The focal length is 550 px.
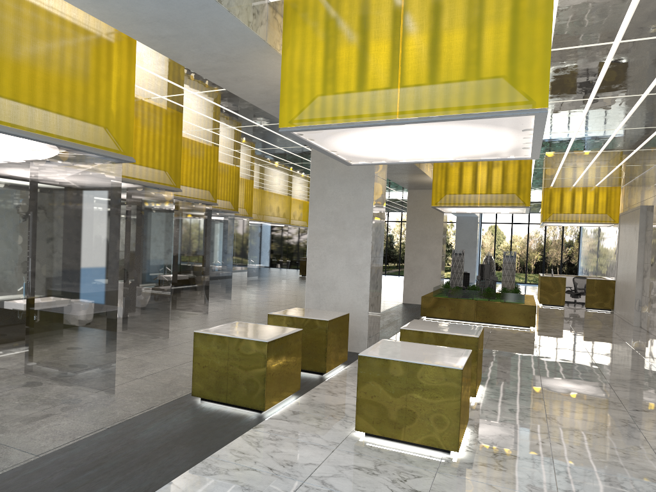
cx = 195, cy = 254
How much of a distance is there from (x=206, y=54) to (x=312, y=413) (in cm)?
567

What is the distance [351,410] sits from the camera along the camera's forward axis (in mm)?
8685

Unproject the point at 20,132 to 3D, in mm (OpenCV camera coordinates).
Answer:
(-2225, -1547, 6969)

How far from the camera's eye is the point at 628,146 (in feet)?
53.3

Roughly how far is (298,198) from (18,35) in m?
34.6

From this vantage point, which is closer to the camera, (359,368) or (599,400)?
(359,368)

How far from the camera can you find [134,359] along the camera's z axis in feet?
38.6

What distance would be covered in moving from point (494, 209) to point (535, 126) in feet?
50.1

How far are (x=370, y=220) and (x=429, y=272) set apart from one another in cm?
1389

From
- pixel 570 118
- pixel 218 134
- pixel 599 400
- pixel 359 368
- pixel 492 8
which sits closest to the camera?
pixel 492 8

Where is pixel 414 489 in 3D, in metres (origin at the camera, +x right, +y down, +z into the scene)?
(2.37, 2.56, 5.94)

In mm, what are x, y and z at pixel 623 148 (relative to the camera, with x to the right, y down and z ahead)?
(12982, -3214, 16574)

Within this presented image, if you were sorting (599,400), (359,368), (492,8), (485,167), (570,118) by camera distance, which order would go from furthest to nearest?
(485,167) > (570,118) > (599,400) > (359,368) > (492,8)

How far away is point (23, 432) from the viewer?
23.5 ft

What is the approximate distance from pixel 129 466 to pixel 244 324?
13.1 feet

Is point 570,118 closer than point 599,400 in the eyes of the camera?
No

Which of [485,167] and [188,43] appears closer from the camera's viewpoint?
[188,43]

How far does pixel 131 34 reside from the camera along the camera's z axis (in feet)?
24.3

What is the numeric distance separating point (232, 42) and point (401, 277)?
148 feet

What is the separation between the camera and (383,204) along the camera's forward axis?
14.2m

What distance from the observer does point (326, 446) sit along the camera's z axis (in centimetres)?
712

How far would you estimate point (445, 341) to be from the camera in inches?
379

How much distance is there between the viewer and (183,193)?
17406 millimetres
